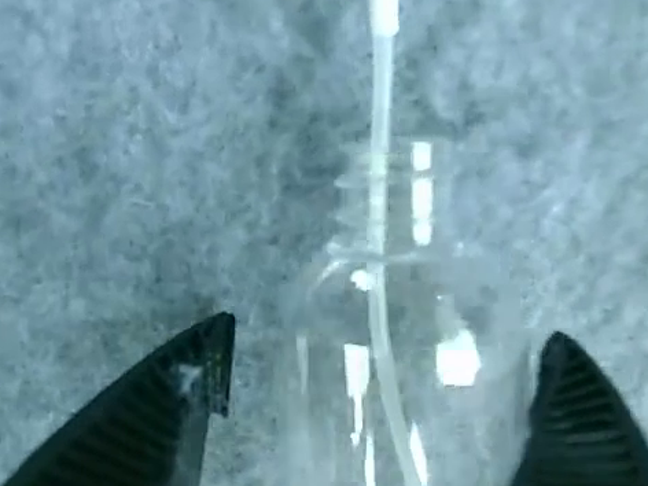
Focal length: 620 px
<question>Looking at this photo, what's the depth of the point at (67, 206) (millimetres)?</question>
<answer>112</answer>
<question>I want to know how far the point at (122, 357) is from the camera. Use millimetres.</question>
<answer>123</answer>
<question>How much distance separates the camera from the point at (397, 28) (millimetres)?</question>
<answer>107</answer>
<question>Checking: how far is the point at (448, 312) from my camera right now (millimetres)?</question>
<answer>119</answer>
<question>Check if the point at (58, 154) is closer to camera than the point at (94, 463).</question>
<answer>Nope.</answer>
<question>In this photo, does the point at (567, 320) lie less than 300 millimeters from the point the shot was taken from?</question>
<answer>Yep.</answer>
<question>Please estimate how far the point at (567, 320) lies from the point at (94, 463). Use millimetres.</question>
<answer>94</answer>
